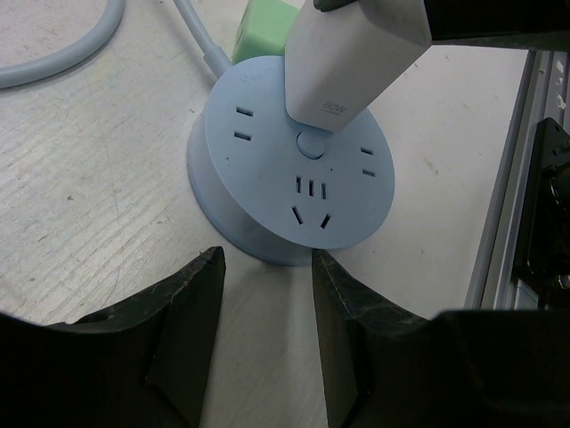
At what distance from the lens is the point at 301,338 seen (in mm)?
159

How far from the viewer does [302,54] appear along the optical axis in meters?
0.145

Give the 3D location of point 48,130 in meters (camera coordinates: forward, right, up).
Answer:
(0.142, -0.094, 0.035)

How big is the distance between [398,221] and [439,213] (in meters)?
0.040

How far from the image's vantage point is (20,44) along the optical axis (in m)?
0.149

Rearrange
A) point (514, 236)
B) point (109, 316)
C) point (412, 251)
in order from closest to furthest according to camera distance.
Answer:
point (109, 316) → point (412, 251) → point (514, 236)

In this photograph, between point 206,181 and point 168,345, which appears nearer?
point 168,345

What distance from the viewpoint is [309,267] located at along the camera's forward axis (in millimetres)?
174

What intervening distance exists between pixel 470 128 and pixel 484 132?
1.8 cm

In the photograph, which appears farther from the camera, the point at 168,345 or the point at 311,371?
the point at 311,371

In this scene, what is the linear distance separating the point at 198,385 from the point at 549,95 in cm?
46.9

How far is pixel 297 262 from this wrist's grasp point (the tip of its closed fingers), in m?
0.020

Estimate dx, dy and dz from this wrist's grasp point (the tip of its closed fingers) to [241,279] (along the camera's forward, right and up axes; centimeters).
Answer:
(0.7, -1.1, -1.1)

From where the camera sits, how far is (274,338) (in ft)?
0.504

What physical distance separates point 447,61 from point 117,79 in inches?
11.07

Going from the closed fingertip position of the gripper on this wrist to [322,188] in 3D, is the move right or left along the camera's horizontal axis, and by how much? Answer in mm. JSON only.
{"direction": "right", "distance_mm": 25}

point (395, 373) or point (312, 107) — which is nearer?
point (395, 373)

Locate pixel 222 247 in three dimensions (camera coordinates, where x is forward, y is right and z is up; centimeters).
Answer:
(15.2, -2.4, -1.3)

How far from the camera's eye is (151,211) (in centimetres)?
14.9

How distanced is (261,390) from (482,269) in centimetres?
17.3

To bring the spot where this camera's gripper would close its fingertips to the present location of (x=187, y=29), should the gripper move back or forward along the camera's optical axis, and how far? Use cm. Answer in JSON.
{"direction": "forward", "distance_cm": 4.2}

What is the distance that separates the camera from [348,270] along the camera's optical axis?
183mm

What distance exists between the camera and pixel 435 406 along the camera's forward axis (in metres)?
0.039

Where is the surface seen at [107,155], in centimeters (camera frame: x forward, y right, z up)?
(14.9, -7.3, 2.6)

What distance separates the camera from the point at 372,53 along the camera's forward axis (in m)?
0.119

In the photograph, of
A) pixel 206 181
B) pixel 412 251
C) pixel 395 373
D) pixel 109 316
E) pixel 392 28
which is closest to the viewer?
pixel 395 373

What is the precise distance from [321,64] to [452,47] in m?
0.264
